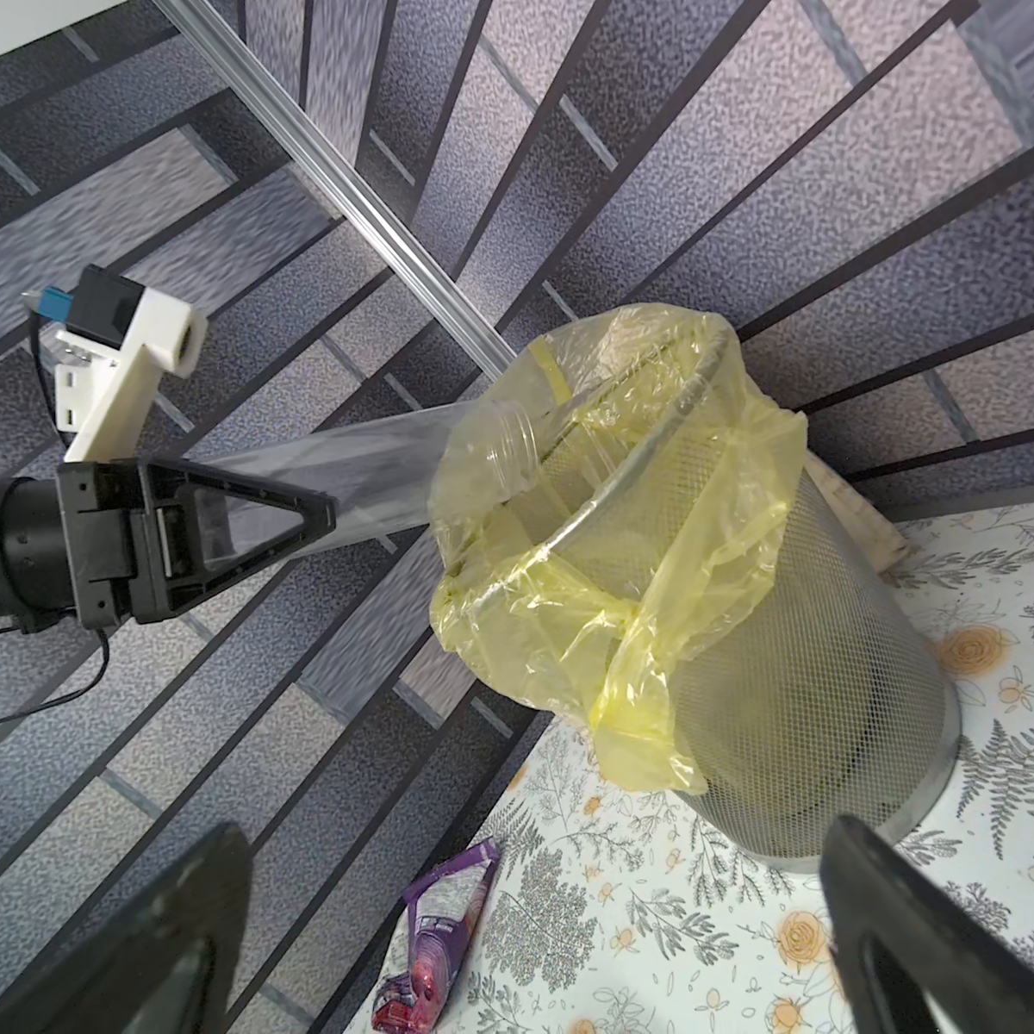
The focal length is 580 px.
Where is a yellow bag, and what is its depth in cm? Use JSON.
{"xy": [598, 414], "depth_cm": 45.5}
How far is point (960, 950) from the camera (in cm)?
7.0
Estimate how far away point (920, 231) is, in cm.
40.4
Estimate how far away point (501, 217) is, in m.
0.641
